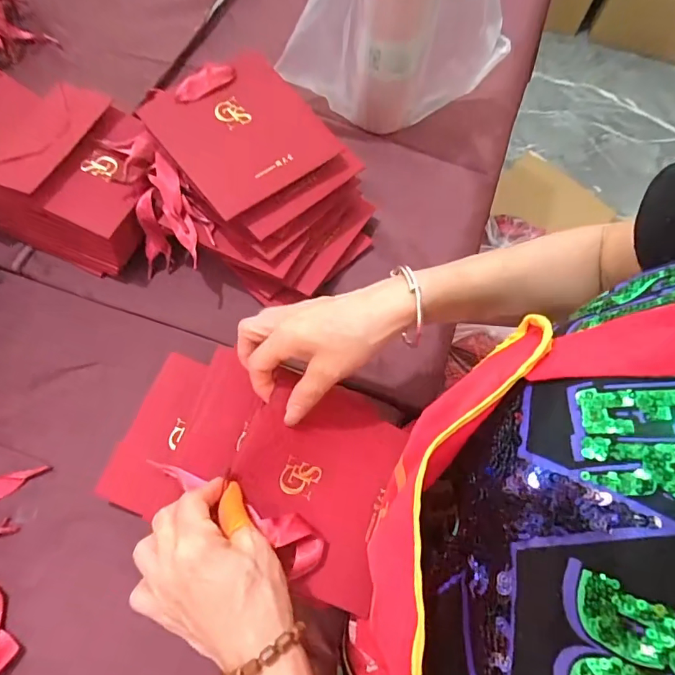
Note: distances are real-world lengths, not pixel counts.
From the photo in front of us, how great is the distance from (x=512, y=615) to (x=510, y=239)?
38.54 inches

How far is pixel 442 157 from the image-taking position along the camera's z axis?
580mm

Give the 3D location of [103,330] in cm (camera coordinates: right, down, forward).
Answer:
(-24.3, -0.7, 47.6)

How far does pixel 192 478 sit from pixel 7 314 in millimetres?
300

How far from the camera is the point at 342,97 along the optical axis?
1.868 feet

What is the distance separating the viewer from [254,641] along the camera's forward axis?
0.247 meters

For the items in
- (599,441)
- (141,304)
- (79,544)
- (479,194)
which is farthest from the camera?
(479,194)

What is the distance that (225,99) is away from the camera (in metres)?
0.429

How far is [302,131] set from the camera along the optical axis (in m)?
0.446

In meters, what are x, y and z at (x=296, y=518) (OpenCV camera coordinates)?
(-0.030, 0.132, 0.335)

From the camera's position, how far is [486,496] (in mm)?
190

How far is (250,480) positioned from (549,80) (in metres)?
2.339

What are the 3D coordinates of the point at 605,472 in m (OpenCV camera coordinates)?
(0.093, 0.047, 0.158)

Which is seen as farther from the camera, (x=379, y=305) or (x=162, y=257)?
(x=162, y=257)

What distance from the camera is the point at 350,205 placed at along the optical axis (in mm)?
492

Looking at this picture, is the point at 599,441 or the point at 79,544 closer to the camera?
the point at 599,441

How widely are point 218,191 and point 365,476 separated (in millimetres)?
275

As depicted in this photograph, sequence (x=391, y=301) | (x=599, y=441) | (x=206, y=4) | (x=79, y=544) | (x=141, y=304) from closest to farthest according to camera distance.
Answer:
(x=599, y=441)
(x=391, y=301)
(x=79, y=544)
(x=141, y=304)
(x=206, y=4)

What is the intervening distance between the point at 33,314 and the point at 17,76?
37.0 centimetres

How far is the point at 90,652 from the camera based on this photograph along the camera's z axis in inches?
14.64

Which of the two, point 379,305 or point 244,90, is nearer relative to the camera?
point 379,305

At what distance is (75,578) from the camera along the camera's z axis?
0.390 m

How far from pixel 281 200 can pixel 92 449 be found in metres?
0.295
